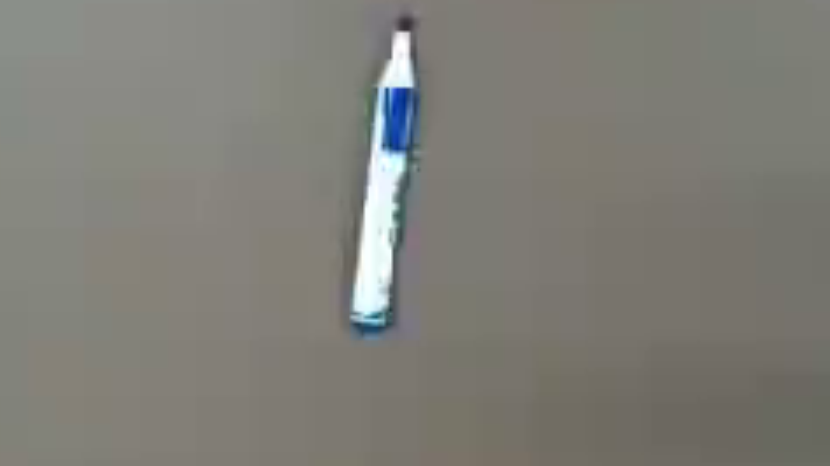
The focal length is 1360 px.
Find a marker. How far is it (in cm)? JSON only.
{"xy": [400, 78], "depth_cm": 58.7}
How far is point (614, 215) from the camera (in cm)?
59.5
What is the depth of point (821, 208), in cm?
59.1
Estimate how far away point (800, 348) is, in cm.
59.8
